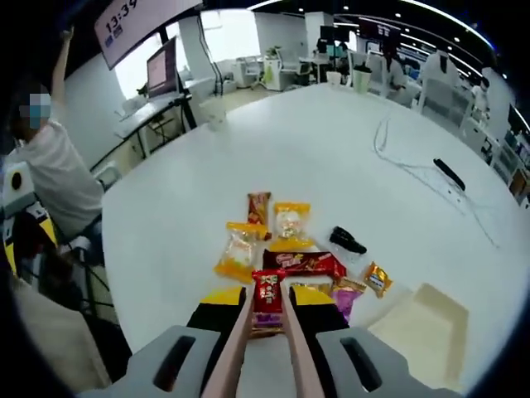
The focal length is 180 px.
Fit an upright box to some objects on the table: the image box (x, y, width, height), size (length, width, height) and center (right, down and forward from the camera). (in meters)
yellow clear candy packet: [214, 222, 53, 62]; [0.069, 0.048, 0.022]; [-0.029, 0.063, 0.203] m

